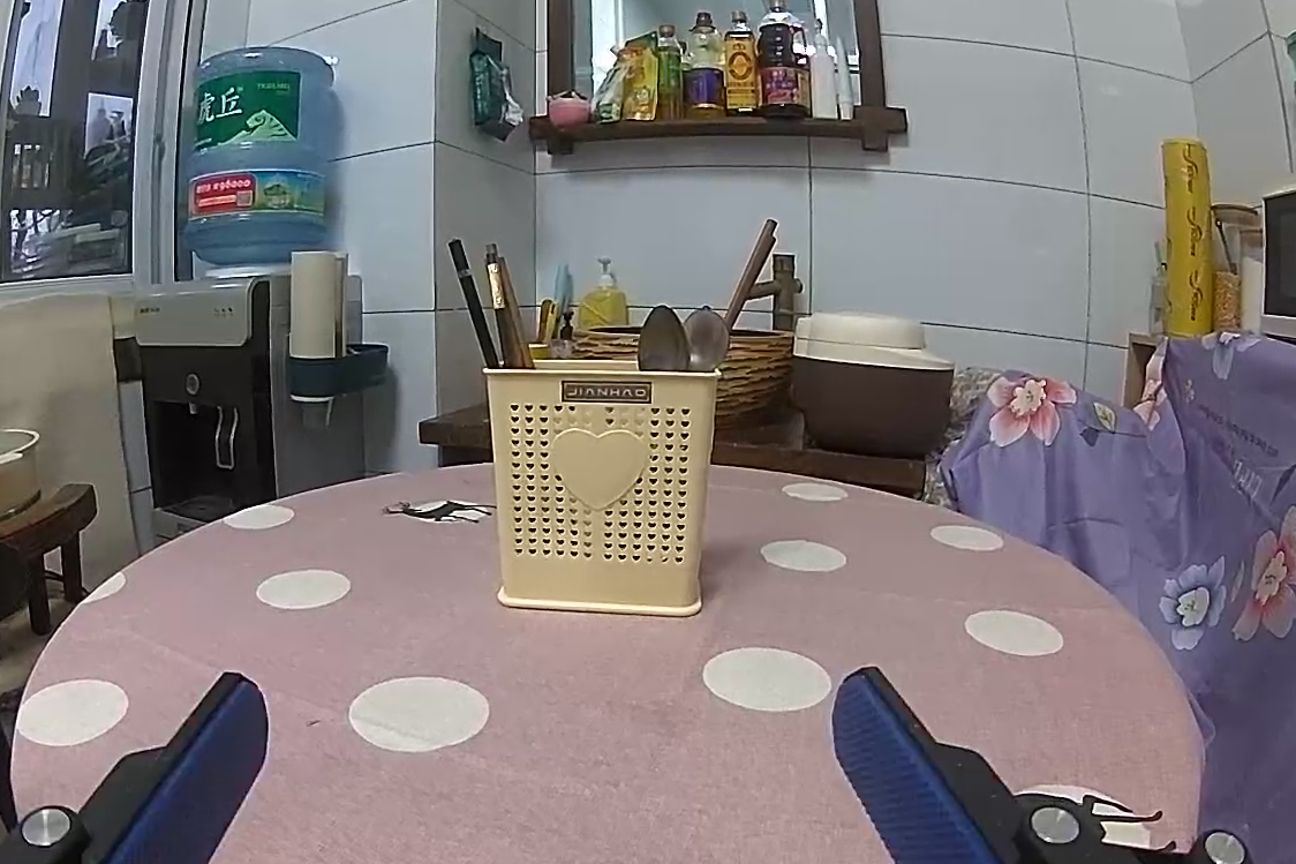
Q: I'm about to grab the cream utensil holder. How wide is it?
A: ~12.9 cm
Q: depth from camera for the cream utensil holder
A: ~42.3 cm
Q: The metal spoon at x=660, y=342 is how far from the camera?
A: ~43.5 cm
